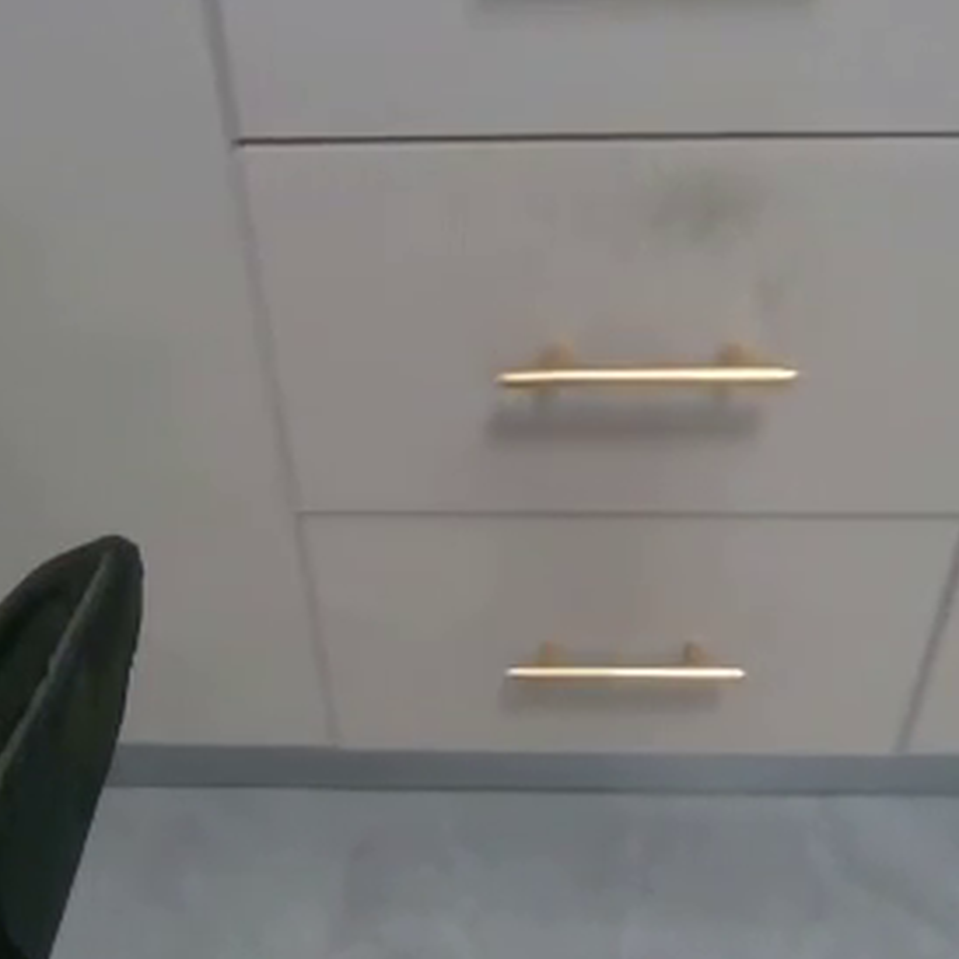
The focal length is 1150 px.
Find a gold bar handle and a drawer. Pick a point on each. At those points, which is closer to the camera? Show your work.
Gold bar handle: at (733, 372), depth ~ 64.0 cm
Drawer: at (796, 596), depth ~ 77.4 cm
Compare the depths: 64.0 < 77.4
Closer to the camera: gold bar handle
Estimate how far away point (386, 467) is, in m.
0.70
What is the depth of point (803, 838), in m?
0.92
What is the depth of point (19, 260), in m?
0.61
